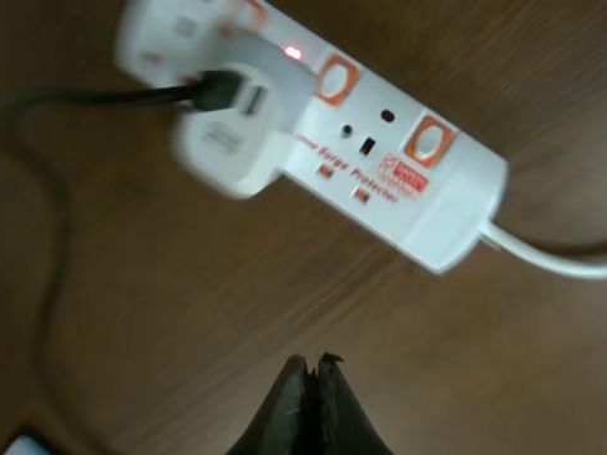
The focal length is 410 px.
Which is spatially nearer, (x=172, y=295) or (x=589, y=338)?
(x=589, y=338)

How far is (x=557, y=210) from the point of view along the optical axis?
0.701 ft

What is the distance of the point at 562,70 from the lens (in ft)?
0.63

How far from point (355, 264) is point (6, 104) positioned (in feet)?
0.84

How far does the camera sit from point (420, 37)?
20.4 centimetres

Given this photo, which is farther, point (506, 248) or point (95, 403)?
point (95, 403)

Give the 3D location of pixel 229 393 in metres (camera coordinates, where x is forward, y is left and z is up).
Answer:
(0.310, 0.056, -0.125)

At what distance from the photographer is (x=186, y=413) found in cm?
32.8

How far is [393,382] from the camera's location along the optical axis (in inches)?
10.70

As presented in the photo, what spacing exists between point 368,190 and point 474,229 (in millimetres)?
57

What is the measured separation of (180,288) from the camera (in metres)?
0.29

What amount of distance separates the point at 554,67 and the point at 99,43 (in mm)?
253

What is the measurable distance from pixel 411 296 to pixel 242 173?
131 millimetres

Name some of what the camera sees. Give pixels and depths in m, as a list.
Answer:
- white adapter [240,111]: 0.178 m
- strip [420,178]: 0.200 m

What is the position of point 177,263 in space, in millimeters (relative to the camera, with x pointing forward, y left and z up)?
(284, 86, -25)

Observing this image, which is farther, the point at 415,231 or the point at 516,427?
the point at 516,427

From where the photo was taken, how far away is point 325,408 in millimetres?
67

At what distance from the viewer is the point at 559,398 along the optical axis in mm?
247
